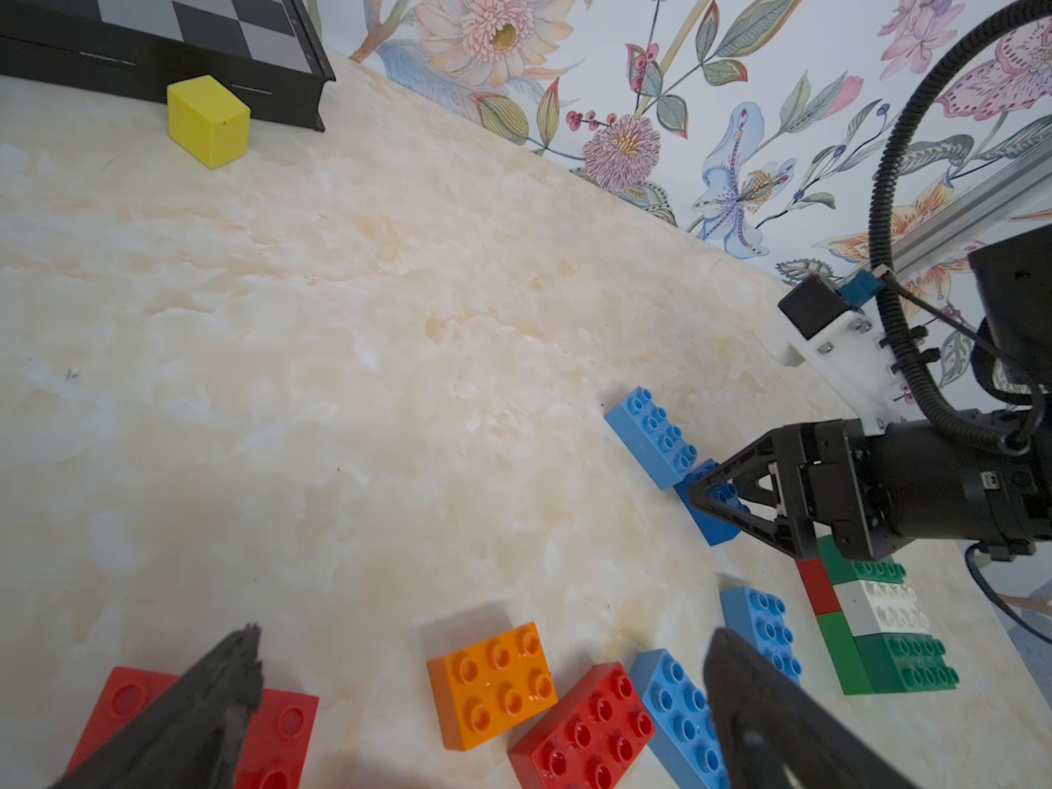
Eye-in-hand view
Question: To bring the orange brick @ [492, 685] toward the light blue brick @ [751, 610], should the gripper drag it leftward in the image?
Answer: No

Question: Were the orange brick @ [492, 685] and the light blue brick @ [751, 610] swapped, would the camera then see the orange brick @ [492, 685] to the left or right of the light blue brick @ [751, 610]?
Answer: Right

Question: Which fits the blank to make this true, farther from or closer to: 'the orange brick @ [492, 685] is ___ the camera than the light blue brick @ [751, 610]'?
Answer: Closer to

